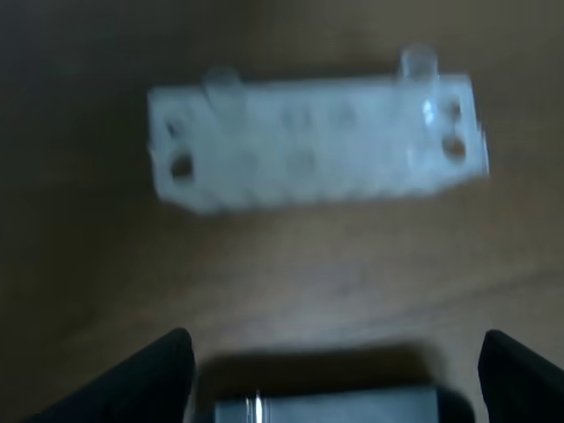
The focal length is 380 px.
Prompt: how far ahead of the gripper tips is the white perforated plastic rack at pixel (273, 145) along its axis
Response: 13.2 cm along the approach axis.

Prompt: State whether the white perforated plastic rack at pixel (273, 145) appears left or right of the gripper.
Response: Left, no doubt.

